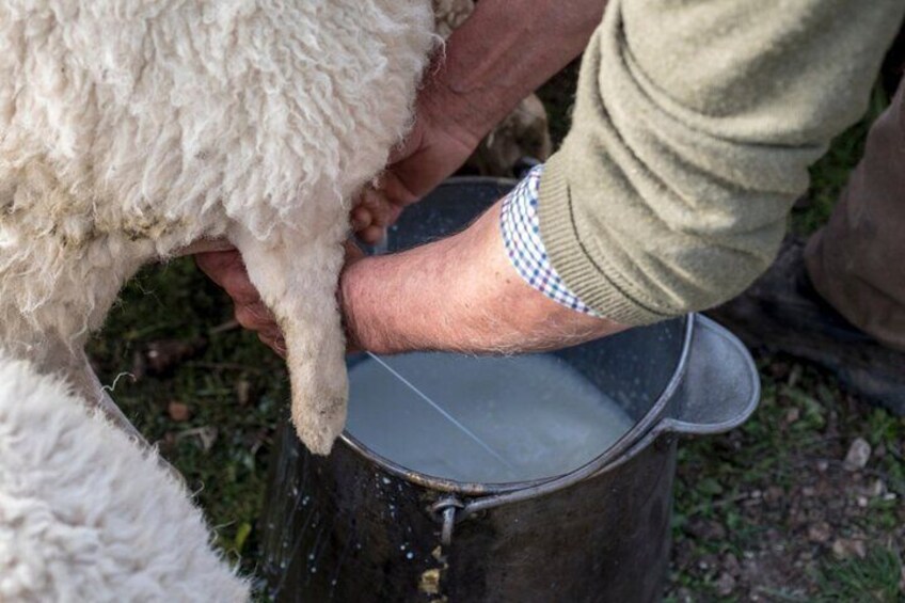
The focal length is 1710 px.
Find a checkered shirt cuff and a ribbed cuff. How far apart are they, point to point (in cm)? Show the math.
Checkered shirt cuff: at (533, 243), depth ~ 110.8 cm
Ribbed cuff: at (578, 257), depth ~ 106.6 cm
Difference across the image ~ 2.8 cm
Depth difference = 110.8 - 106.6 = 4.2 cm
Distance = sqrt(difference across the image**2 + depth difference**2) = sqrt(2.8**2 + 4.2**2) = 5.0 cm
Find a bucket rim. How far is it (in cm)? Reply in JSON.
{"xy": [564, 478], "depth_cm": 128.5}
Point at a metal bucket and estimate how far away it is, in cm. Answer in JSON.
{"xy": [522, 520], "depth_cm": 131.7}
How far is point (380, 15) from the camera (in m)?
1.141
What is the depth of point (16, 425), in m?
1.083
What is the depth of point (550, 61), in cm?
136.6
